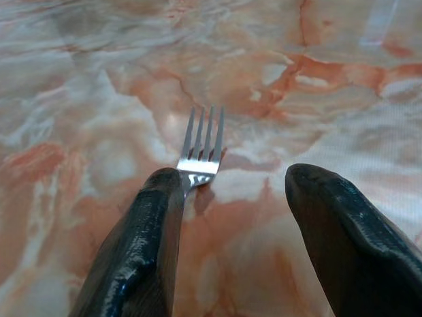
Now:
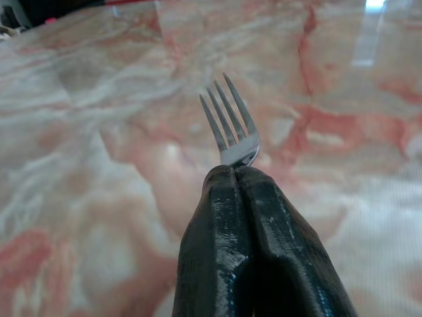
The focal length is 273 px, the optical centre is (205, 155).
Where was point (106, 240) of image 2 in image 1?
[111, 151]
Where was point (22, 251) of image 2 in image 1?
[39, 157]
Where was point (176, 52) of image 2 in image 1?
[181, 5]
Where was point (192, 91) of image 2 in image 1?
[194, 39]
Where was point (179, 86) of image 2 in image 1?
[182, 35]
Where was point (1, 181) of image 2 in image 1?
[15, 107]
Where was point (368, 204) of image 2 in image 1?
[340, 130]
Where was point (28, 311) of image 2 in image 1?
[47, 197]
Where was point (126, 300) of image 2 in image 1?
[128, 191]
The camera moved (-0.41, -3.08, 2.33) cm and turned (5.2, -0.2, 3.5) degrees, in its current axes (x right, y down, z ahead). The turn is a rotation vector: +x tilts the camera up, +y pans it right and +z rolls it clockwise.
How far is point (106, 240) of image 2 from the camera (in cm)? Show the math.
Match in image 1: (111, 151)
Lens distortion: small
Without the rotation = (111, 151) rotated by (-5.2, 0.2, -3.5) degrees = (112, 182)
Shift in y = 182 - 240 = -58 px
Pixels from centre = 182 - 155 = 27 px
Depth = (focal length * move down - pixels from centre * move ahead) / shift = (273 * (-3.08) - 27 * 2.33) / (-58) = (-840.84 - 62.91) / (-58) = -903.75 / (-58) = 15.6 cm
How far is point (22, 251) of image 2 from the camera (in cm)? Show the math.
Match in image 1: (39, 157)
Lens distortion: small
Without the rotation = (39, 157) rotated by (-5.2, 0.2, -3.5) degrees = (40, 192)
Shift in y = 192 - 251 = -59 px
Pixels from centre = 192 - 155 = 37 px
Depth = (focal length * move down - pixels from centre * move ahead) / shift = (273 * (-3.08) - 37 * 2.33) / (-59) = (-840.84 - 86.21) / (-59) = -927.05 / (-59) = 15.7 cm
